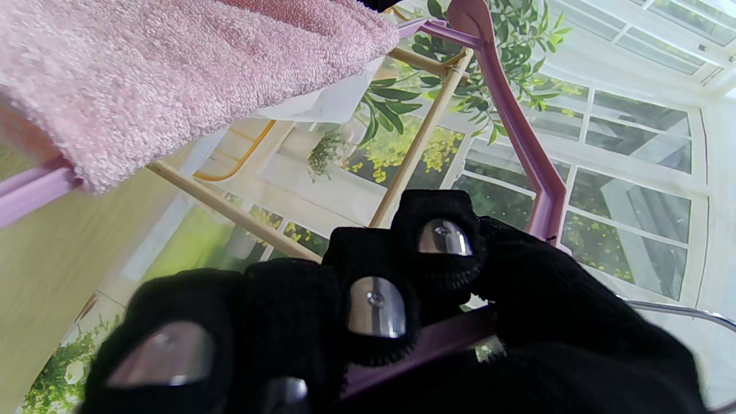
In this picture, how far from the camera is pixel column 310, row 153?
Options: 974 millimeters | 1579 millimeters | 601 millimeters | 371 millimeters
601 millimeters
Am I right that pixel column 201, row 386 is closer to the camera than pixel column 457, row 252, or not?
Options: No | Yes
Yes
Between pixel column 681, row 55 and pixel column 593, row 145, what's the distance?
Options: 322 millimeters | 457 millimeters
322 millimeters
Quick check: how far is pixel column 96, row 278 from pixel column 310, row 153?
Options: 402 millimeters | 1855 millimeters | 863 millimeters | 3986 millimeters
402 millimeters
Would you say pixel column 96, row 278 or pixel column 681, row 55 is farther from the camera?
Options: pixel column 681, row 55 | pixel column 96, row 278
pixel column 681, row 55
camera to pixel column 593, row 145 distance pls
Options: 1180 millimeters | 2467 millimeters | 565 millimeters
565 millimeters
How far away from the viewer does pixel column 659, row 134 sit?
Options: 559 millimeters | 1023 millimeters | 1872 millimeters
559 millimeters
